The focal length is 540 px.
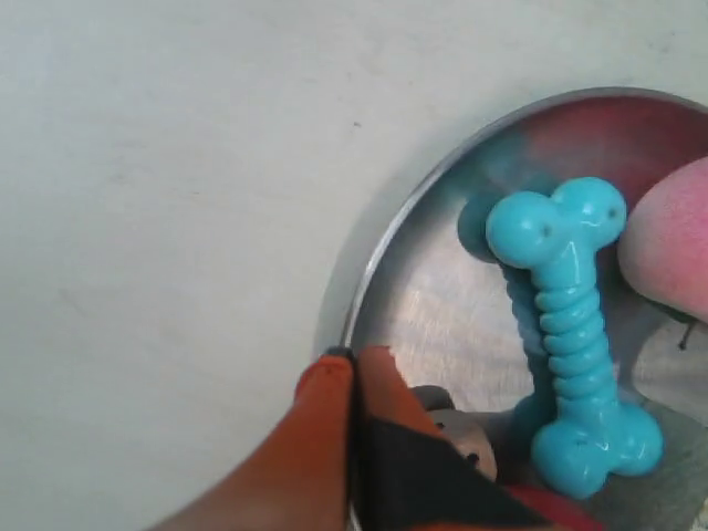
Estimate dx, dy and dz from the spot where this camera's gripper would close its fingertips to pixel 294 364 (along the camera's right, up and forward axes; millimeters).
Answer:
(-24, -17, 96)

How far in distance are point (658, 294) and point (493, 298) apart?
65mm

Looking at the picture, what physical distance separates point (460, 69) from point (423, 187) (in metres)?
0.056

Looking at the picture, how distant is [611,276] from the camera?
0.243 metres

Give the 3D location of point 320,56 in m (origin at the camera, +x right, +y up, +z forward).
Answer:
(-0.012, 0.070, 0.209)

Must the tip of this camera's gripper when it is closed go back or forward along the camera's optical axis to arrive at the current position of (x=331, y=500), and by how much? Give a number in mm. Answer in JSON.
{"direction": "back", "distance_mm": 55}

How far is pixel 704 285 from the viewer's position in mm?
203

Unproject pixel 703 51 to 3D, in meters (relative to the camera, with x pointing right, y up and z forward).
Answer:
(0.166, 0.090, 0.260)

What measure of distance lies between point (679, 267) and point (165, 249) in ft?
0.634

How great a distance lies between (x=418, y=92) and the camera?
0.222 meters

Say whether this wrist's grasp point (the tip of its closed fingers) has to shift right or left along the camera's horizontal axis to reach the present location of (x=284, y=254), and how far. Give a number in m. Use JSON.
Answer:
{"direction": "left", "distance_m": 0.028}

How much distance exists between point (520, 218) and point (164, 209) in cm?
13.2

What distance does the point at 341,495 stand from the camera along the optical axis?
6.7cm

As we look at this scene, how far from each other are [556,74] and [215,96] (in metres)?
0.145

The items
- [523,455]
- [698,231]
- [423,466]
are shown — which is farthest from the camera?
[523,455]

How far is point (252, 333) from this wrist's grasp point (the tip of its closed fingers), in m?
0.100

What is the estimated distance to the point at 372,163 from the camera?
0.723ft

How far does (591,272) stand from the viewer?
0.217m

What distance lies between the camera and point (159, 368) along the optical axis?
0.661 feet

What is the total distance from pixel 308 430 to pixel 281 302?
13.3 centimetres

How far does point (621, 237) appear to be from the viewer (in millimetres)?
234

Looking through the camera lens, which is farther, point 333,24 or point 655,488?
point 655,488

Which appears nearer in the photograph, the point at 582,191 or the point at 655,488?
the point at 582,191

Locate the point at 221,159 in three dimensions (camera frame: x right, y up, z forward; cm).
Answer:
(-4.9, 3.0, 20.3)

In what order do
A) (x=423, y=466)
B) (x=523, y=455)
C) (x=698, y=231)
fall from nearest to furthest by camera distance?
1. (x=423, y=466)
2. (x=698, y=231)
3. (x=523, y=455)

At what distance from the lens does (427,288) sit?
0.223 m
